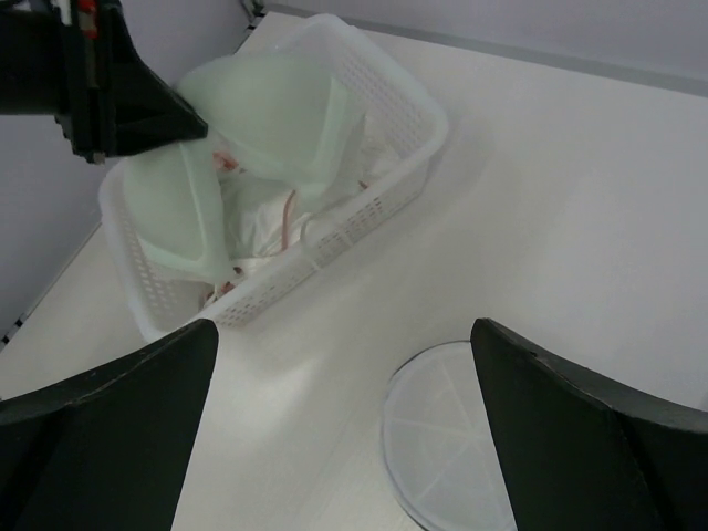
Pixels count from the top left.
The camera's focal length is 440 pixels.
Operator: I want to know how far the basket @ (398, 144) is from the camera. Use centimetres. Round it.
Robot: around 48 cm
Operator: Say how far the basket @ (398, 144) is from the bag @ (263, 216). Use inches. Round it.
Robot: around 7 in
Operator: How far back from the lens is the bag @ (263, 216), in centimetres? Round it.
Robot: around 41 cm
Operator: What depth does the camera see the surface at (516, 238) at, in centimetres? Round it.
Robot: around 43 cm
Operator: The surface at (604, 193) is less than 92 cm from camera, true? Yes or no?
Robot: yes
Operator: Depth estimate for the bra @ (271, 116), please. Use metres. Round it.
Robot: around 0.31 m
